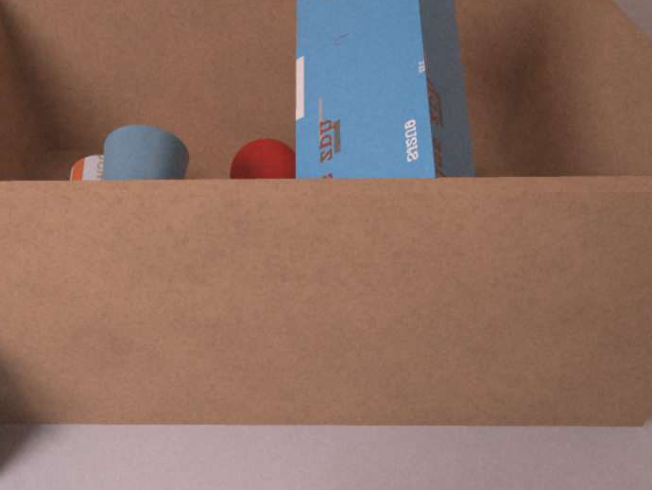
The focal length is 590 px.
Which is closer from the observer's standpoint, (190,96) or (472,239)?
(472,239)

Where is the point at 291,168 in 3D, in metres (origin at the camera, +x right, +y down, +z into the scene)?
(-0.035, -0.077, 0.601)

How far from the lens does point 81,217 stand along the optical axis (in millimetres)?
314

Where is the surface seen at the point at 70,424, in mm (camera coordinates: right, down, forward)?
(-198, 139, 451)

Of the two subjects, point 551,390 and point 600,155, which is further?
point 600,155

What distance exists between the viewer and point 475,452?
0.434m

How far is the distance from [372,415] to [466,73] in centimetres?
41.5

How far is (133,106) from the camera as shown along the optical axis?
698 millimetres

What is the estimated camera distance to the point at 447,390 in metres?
0.419

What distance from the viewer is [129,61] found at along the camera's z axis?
66.1 centimetres

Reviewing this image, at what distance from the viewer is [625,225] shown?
319mm

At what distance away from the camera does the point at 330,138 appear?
369 mm

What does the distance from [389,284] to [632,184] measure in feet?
0.451

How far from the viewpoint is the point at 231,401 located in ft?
1.409

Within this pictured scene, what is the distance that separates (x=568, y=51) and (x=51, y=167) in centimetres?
58.3

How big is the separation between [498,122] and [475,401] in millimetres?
399

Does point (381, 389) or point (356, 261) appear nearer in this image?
point (356, 261)
